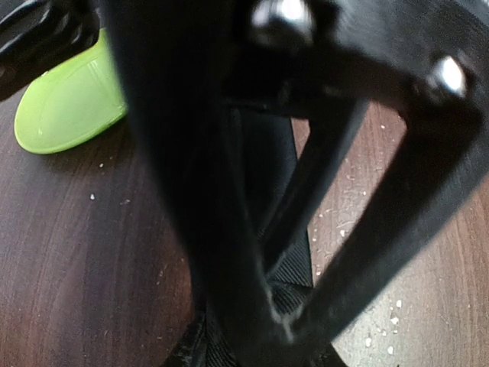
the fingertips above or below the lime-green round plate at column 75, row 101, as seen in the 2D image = below
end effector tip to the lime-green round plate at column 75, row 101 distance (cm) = 20.7
